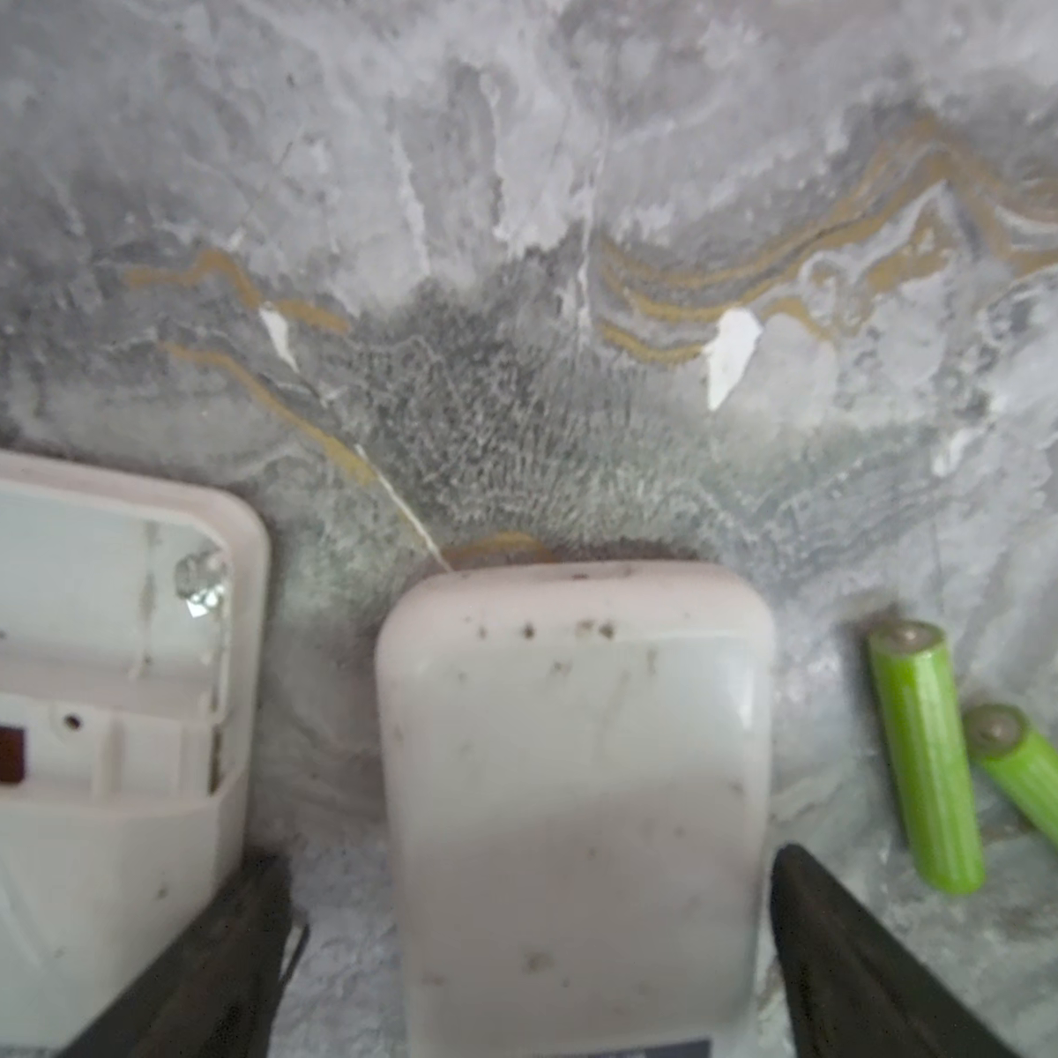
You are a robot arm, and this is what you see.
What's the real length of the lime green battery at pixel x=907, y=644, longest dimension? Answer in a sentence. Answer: The length of the lime green battery at pixel x=907, y=644 is about 43 mm.
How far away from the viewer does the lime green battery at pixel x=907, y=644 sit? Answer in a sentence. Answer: By my estimate, the lime green battery at pixel x=907, y=644 is 91 mm from the camera.
